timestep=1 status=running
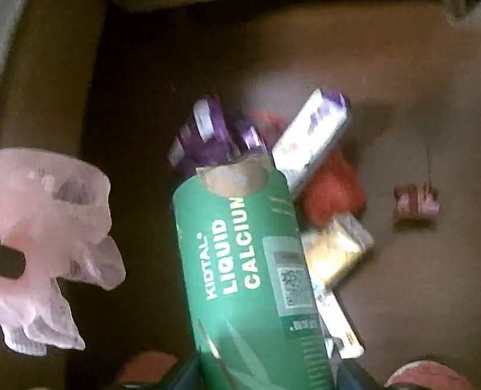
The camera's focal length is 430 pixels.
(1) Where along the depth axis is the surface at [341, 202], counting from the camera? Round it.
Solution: 52 cm
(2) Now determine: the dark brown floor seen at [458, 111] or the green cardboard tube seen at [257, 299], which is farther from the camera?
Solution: the dark brown floor
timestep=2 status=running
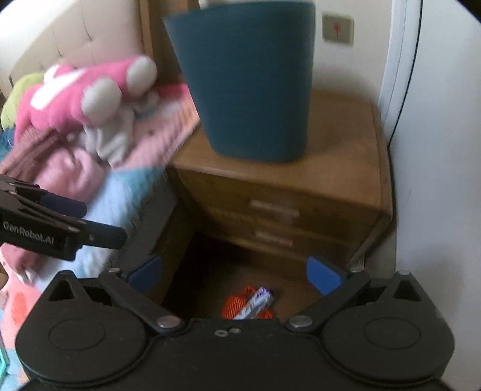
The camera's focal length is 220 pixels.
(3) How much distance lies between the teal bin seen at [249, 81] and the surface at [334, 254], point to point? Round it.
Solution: 50 cm
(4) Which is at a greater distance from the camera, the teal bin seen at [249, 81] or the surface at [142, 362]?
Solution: the teal bin seen at [249, 81]
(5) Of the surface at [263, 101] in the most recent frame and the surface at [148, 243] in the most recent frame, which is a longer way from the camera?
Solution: the surface at [148, 243] in the most recent frame
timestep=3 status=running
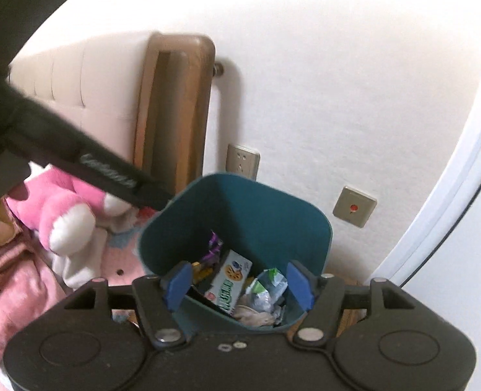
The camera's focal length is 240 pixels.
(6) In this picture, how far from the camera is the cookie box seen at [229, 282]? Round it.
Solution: 41 cm
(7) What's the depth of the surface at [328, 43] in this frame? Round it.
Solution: 35 cm
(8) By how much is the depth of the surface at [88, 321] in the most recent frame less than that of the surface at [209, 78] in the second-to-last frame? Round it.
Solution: 24 cm
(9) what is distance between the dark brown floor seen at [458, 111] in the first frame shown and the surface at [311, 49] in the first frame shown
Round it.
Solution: 24 cm
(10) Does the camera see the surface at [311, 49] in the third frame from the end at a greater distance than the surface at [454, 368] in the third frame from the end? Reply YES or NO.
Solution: YES
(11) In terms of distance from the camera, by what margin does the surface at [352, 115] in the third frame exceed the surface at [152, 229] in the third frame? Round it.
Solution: 13 cm
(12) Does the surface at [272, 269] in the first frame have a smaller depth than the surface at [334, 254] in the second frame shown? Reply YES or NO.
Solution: YES
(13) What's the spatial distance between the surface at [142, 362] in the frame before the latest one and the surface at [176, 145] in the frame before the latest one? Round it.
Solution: 51 cm
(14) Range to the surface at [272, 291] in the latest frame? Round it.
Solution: 43 cm
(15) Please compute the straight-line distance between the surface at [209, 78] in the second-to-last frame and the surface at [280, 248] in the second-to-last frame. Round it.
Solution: 52 cm
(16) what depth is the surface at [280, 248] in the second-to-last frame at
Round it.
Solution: 66 cm
